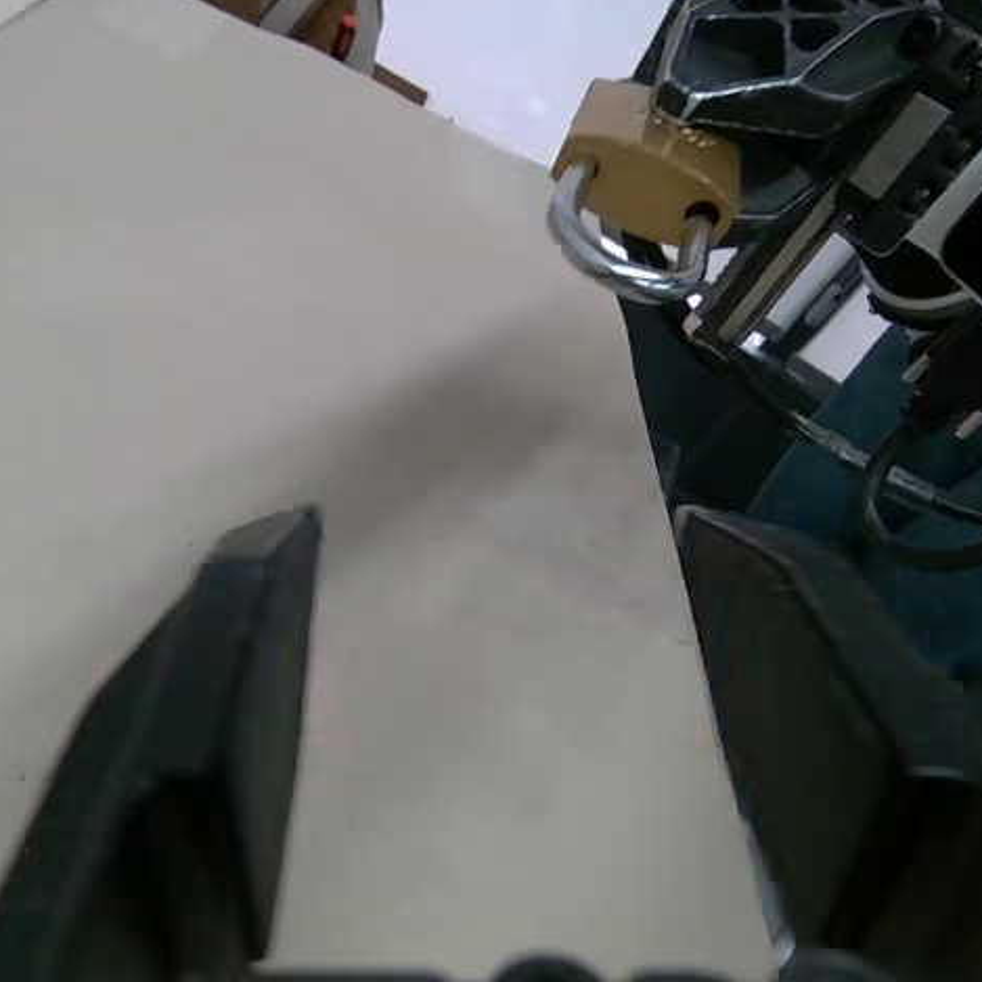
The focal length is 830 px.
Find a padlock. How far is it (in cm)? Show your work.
Pixel: (662, 174)
Endpoints: (572, 126), (737, 209)
Size in pixels = √((737 − 572)² + (209 − 126)²) = 185 px
Real size ≈ 2.6 cm
Depth = focal length × real size / size in pixels = 830 × 2.6 / 185 = 11.7 cm
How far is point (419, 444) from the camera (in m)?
0.338
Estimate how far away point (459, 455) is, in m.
0.343
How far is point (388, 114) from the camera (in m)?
0.582
